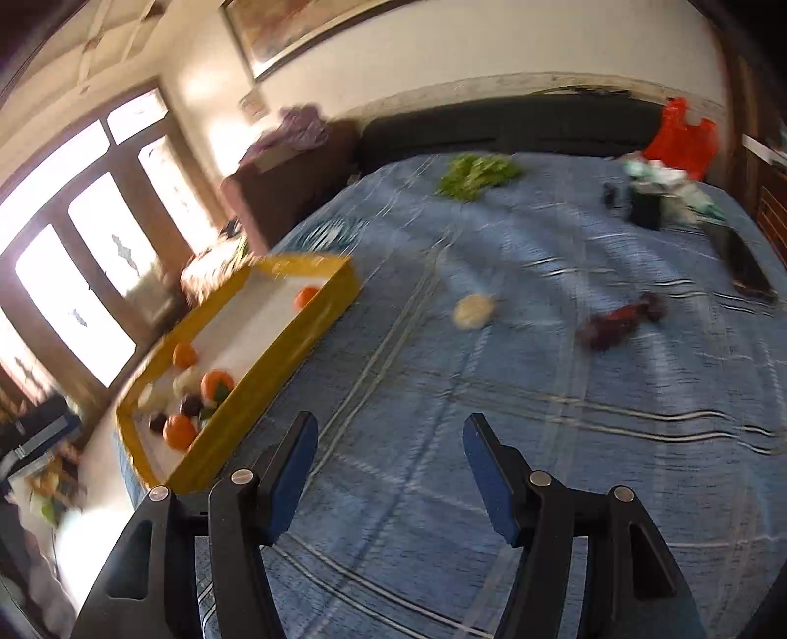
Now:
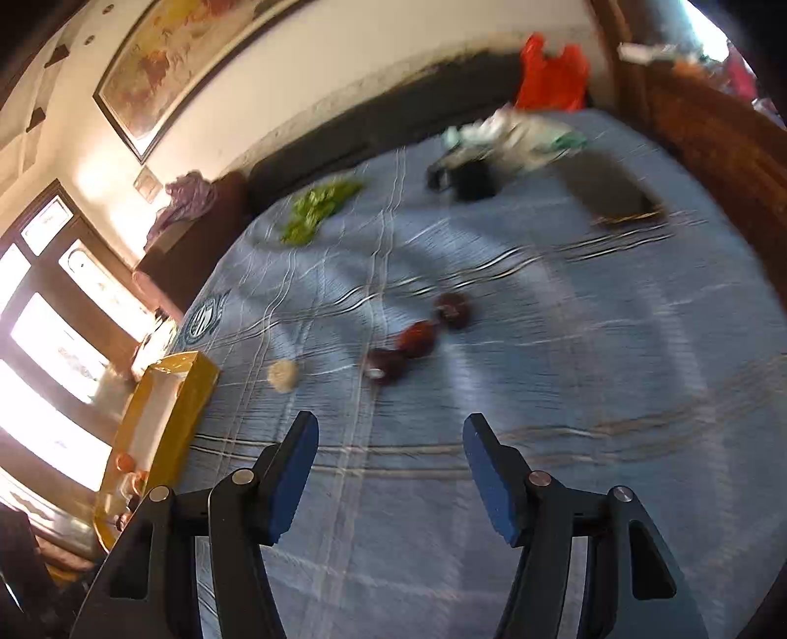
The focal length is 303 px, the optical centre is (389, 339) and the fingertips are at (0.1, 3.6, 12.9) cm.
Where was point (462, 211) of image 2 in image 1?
[640, 232]
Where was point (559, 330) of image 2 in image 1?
[717, 352]
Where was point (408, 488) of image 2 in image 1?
[621, 445]
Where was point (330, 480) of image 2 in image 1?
[539, 426]
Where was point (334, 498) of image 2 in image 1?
[545, 444]
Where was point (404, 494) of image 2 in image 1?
[617, 449]
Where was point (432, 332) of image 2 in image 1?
[638, 318]
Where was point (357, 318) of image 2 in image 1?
[557, 285]
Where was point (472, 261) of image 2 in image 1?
[654, 276]
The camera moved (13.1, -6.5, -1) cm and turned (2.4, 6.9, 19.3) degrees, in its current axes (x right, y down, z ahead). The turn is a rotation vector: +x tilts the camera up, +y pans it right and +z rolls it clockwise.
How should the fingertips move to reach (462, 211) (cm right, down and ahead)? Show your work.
Same point in image 1: (640, 232)
Lens distortion: too large to triangulate
Depth by eye ≈ 28.5 cm
Right of the camera ≈ 7.5 cm
Down from the camera ≈ -13.2 cm
Offset = (right, down, depth) − fingertips = (7.5, -13.2, 28.5) − (0.1, 3.6, 12.9) = (7.4, -16.8, 15.6) cm
Would the fingertips close on that exact spot? no
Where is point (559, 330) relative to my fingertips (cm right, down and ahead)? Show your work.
Same point in image 1: (717, 352)
Lens distortion: too large to triangulate
Depth by eye ≈ 17.5 cm
Right of the camera ≈ 11.1 cm
Down from the camera ≈ -0.6 cm
Offset = (right, down, depth) − fingertips = (11.1, -0.6, 17.5) − (0.1, 3.6, 12.9) = (11.0, -4.2, 4.6) cm
Would the fingertips close on that exact spot? no
